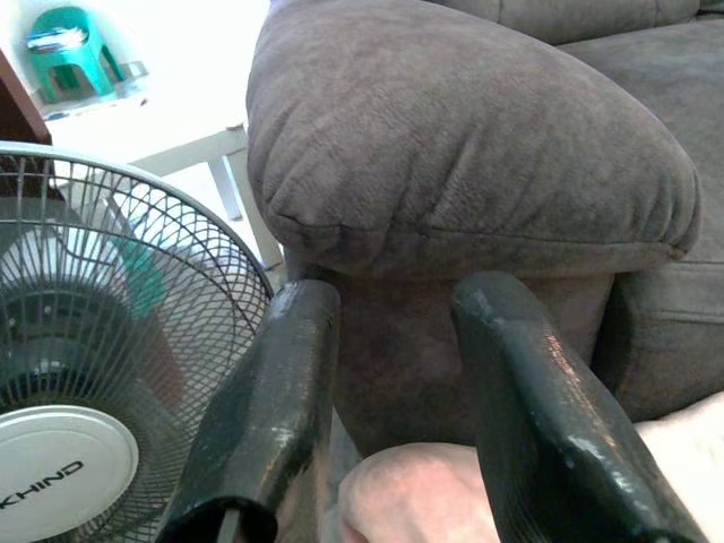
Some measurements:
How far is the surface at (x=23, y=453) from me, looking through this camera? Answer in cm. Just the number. 25.5
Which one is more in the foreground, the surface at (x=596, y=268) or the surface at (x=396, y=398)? surface at (x=596, y=268)
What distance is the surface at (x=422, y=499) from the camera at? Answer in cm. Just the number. 32.5
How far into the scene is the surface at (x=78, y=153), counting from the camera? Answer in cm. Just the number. 28.0
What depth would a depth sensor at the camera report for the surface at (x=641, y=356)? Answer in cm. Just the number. 35.1
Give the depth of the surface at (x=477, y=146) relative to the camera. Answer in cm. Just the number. 21.3
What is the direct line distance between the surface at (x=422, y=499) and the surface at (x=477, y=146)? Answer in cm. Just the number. 24.8
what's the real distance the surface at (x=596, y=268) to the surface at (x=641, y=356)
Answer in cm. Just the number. 13.4
